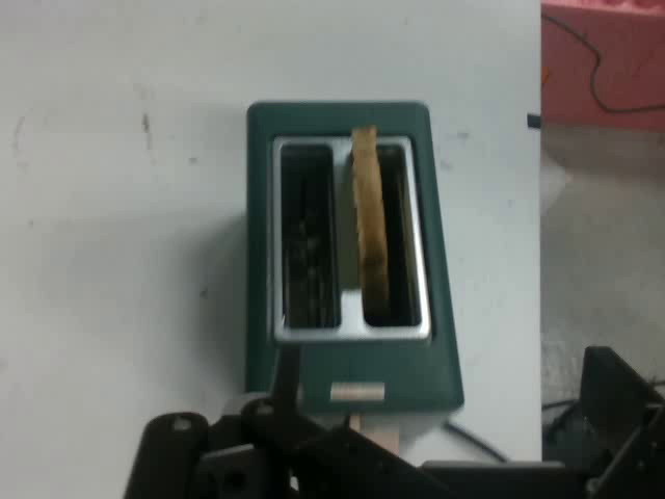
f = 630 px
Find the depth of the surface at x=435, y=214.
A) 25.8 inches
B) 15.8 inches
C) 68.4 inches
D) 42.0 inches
B
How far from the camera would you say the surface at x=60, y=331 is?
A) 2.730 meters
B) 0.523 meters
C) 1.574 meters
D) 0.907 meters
B
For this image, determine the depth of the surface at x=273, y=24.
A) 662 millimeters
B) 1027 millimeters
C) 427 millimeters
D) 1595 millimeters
A
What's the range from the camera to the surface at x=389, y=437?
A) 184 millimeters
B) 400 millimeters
B
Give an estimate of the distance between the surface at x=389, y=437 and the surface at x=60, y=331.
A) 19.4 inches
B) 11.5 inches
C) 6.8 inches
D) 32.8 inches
B
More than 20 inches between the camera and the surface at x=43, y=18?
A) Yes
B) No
A
